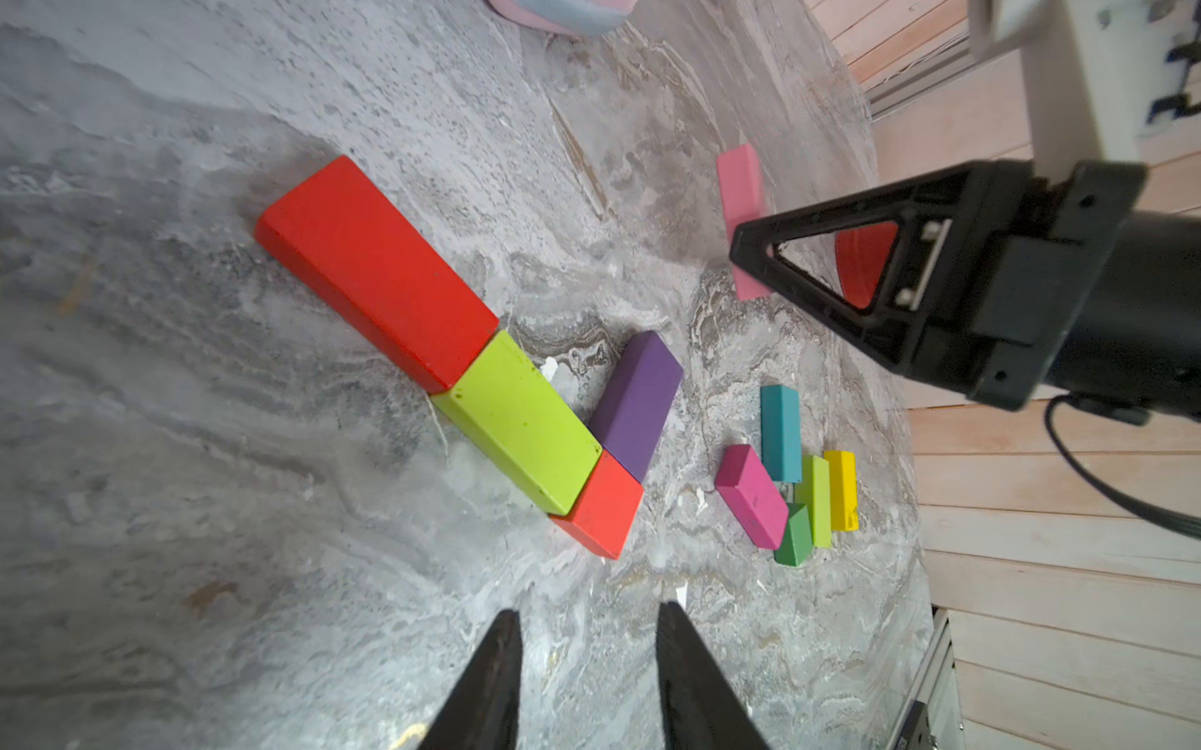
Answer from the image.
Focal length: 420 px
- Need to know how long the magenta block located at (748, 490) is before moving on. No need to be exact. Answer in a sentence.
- I make the magenta block located at (748, 490) about 64 mm.
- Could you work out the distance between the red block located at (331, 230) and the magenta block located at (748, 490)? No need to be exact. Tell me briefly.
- Around 220 mm, point to point.
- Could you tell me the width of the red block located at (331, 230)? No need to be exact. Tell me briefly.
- Roughly 30 mm.
